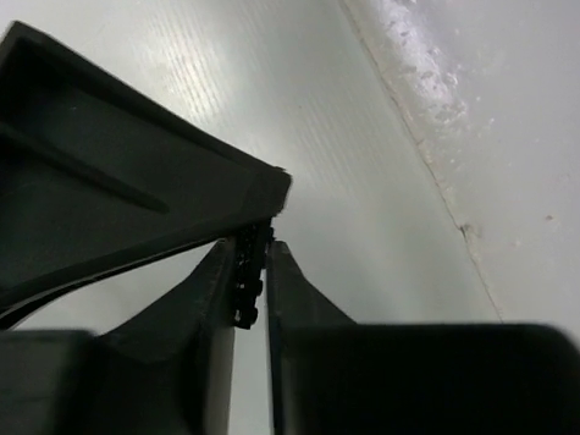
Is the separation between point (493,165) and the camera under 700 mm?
yep
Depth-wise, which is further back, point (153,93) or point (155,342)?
point (153,93)
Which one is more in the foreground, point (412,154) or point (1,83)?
point (1,83)
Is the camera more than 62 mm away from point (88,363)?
nope
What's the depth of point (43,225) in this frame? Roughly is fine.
114 mm
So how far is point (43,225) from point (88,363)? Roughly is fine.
88 mm
